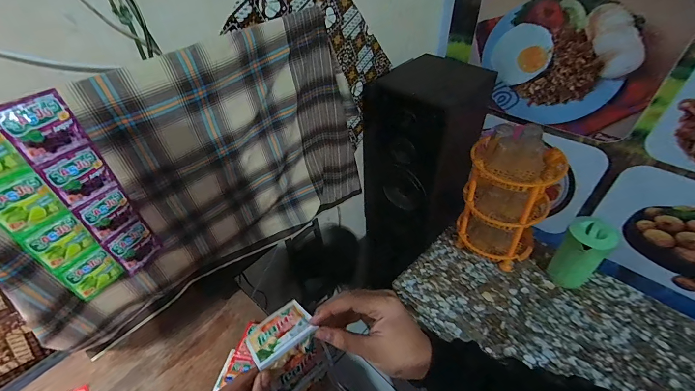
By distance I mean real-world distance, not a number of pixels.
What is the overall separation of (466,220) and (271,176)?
59.5cm

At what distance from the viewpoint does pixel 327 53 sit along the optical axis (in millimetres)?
708

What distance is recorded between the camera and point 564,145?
1.108m

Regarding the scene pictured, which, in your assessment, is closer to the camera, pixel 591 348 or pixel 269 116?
pixel 269 116

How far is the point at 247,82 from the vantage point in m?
0.601

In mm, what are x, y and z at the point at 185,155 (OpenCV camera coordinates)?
(-291, -71, 581)

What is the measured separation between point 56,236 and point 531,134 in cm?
101.2

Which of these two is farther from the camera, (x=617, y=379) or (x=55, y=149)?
(x=617, y=379)

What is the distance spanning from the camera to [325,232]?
1.252 m

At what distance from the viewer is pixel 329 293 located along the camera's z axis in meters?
1.303

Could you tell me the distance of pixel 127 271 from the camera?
56.4 centimetres

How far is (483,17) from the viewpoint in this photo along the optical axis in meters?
1.085

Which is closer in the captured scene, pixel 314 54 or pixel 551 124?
pixel 314 54

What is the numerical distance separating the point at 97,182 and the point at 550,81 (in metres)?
1.223

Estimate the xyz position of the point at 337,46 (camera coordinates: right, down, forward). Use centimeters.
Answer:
(-2.7, -40.3, 87.9)

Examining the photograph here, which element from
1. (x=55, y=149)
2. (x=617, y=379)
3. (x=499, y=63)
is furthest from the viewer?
(x=499, y=63)

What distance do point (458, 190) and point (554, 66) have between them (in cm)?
49.8

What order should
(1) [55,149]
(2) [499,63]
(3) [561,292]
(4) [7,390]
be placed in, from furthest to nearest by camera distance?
(2) [499,63] → (3) [561,292] → (4) [7,390] → (1) [55,149]

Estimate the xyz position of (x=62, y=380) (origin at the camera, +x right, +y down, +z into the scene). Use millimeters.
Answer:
(-568, 369, 646)

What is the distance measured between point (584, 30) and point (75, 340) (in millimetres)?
1392

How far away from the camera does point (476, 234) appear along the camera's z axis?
3.383 ft

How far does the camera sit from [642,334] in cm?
82.6

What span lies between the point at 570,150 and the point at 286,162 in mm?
968
